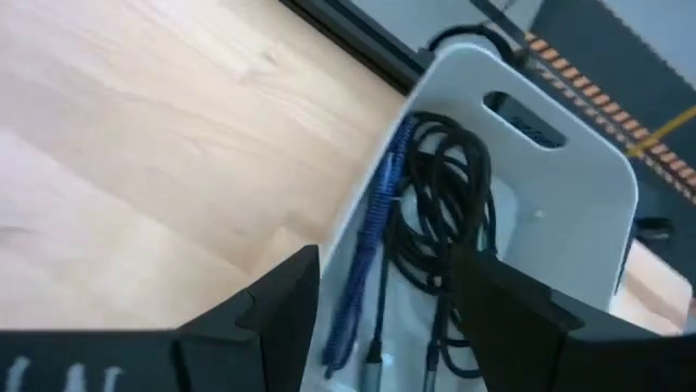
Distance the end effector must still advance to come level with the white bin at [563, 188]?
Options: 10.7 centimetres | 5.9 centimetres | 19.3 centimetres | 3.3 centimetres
10.7 centimetres
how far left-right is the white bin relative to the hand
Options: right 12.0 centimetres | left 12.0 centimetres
right 12.0 centimetres
